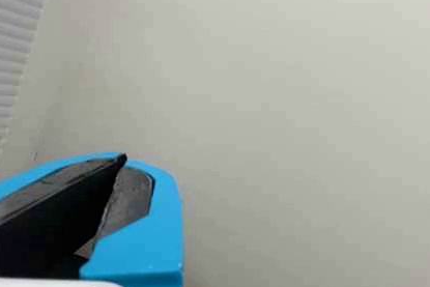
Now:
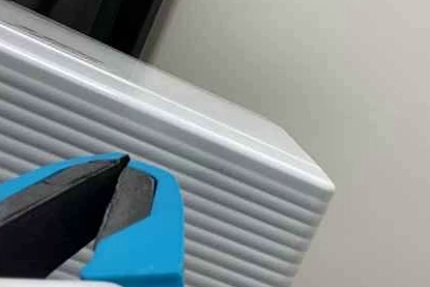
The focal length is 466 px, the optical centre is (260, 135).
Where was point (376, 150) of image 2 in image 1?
[213, 32]
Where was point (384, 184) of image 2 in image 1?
[223, 64]
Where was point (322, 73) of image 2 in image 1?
out of view
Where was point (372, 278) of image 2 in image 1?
[219, 150]
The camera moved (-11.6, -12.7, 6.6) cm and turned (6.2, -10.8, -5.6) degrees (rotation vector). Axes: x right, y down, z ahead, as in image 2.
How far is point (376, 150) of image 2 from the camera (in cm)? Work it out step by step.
In image 1: (213, 32)
Lens distortion: small
Without the rotation = (213, 32) rotated by (-6.2, 10.8, 5.6) degrees = (309, 84)
Parallax in x = 309 - 376 = -67 px
Pixels from centre = 309 - 260 = 49 px
Depth = (focal length × move right - pixels from centre × move ahead) / parallax = (466 × (-11.6) - 49 × 6.6) / (-67) = (-5405.6 - 323.4) / (-67) = -5729 / (-67) = 85.5 cm
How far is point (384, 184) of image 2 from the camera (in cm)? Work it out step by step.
In image 1: (223, 64)
Lens distortion: small
Without the rotation = (223, 64) rotated by (-6.2, 10.8, 5.6) degrees = (316, 116)
Parallax in x = 316 - 384 = -68 px
Pixels from centre = 316 - 260 = 56 px
Depth = (focal length × move right - pixels from centre × move ahead) / parallax = (466 × (-11.6) - 56 × 6.6) / (-68) = (-5405.6 - 369.6) / (-68) = -5775.2 / (-68) = 84.9 cm
